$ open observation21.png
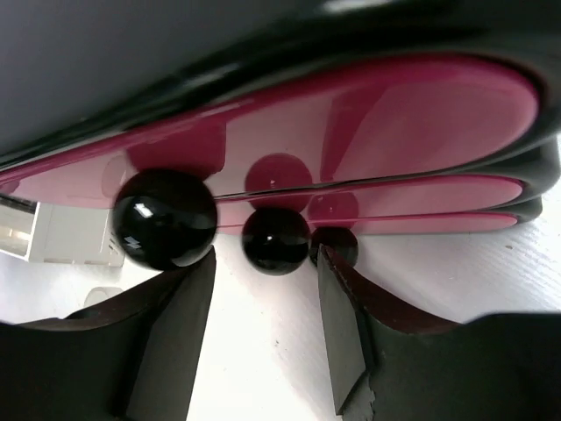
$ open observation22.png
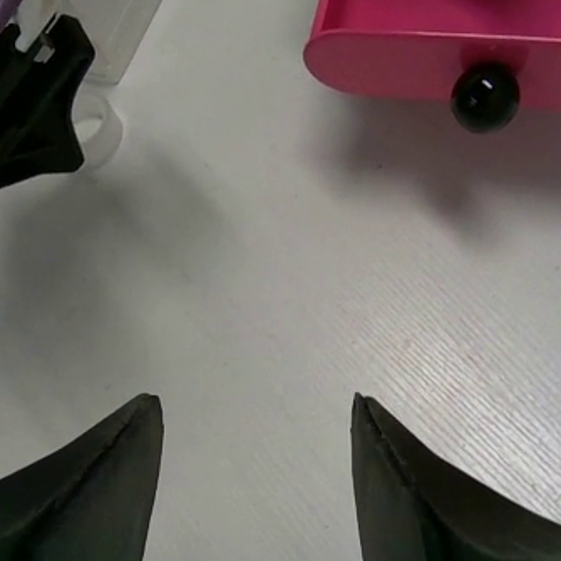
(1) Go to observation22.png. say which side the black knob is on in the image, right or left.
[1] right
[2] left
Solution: 1
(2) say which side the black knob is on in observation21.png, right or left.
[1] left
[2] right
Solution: 1
